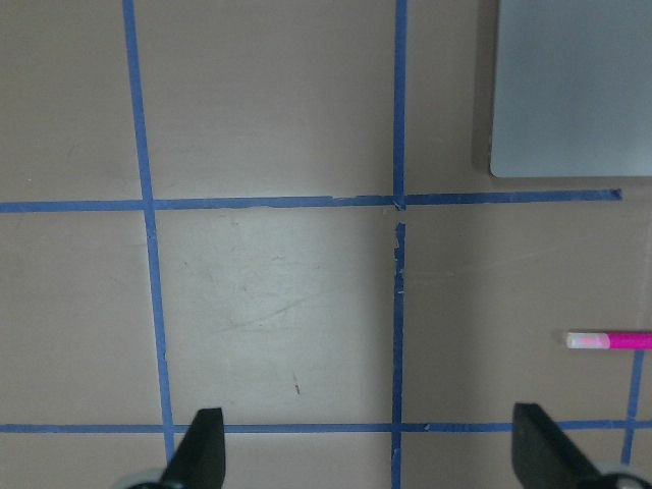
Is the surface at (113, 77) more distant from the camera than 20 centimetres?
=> yes
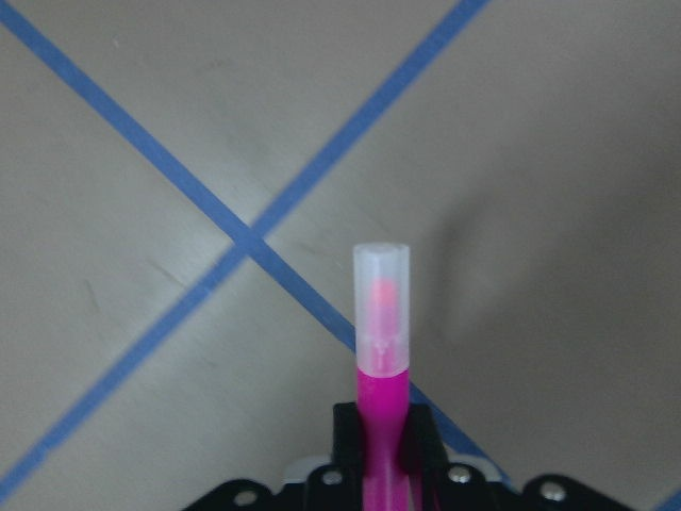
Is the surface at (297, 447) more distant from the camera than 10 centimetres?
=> yes
